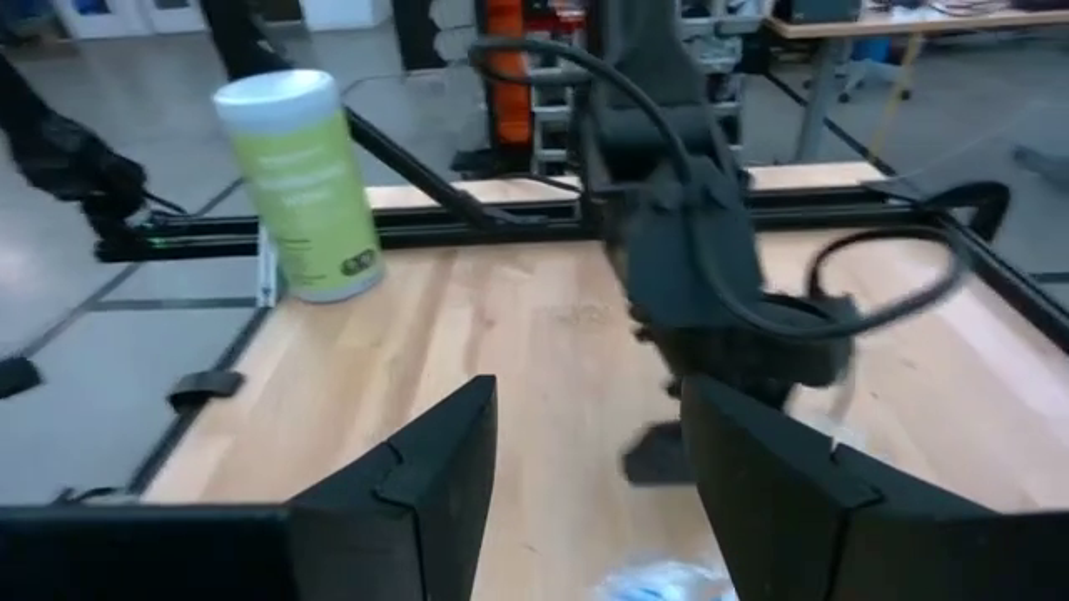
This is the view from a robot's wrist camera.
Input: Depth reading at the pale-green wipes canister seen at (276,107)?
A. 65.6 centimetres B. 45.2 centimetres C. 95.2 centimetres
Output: B
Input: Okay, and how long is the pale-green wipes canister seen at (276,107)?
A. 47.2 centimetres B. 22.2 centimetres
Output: B
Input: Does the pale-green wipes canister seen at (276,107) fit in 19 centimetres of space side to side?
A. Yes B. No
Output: A
